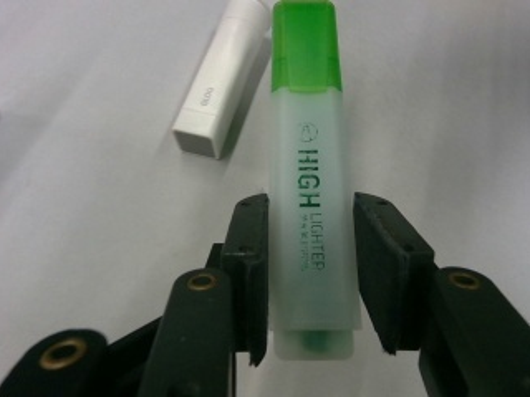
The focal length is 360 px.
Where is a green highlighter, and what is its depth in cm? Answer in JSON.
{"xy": [312, 242], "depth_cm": 8.4}
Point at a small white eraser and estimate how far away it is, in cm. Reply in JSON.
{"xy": [204, 118], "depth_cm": 15.6}
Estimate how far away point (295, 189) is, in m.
0.087
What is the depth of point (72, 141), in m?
0.173
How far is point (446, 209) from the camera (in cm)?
16.5
